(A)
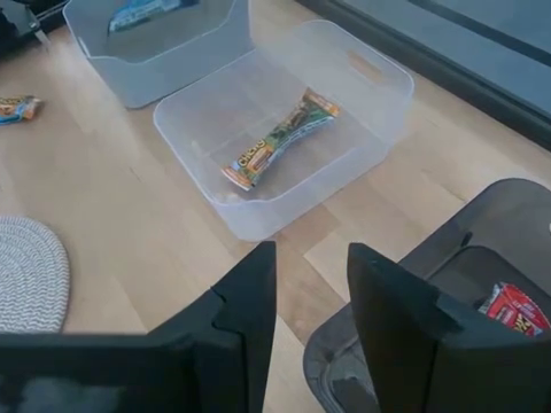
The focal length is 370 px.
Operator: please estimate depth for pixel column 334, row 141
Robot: approximately 15.1 inches
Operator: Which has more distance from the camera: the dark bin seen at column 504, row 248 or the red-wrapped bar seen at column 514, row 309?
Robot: the dark bin
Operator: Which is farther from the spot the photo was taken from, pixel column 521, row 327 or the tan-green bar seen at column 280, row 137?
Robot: the tan-green bar seen at column 280, row 137
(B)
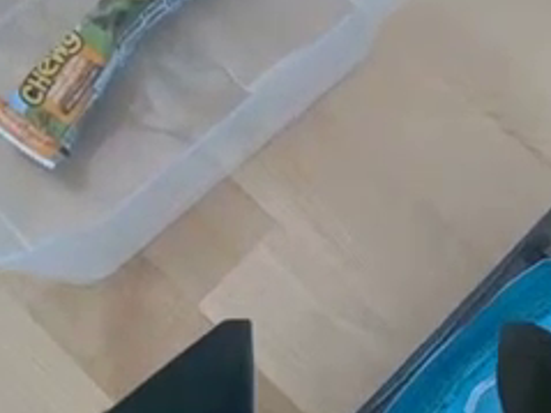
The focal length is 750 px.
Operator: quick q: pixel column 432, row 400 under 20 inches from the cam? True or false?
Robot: true
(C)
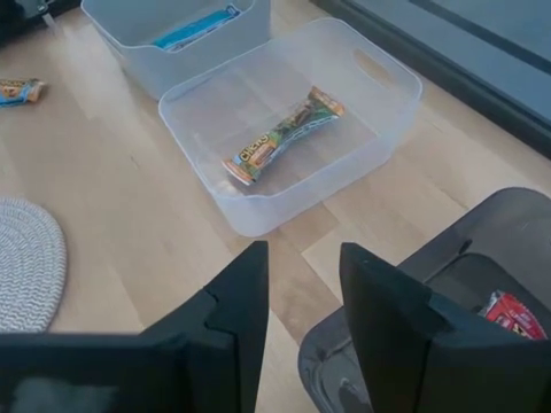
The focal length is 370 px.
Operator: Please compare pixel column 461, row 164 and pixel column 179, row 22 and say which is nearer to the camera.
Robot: pixel column 461, row 164
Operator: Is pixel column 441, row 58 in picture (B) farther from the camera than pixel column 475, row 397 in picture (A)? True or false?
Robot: true
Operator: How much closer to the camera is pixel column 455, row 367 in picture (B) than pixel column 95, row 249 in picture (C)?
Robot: 3.6 inches
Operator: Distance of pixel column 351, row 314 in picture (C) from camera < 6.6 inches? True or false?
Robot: true
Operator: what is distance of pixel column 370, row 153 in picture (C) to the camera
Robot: approximately 13.5 inches
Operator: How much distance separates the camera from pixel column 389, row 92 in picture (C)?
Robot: approximately 14.5 inches
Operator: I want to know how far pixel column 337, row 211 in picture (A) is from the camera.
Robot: approximately 13.5 inches
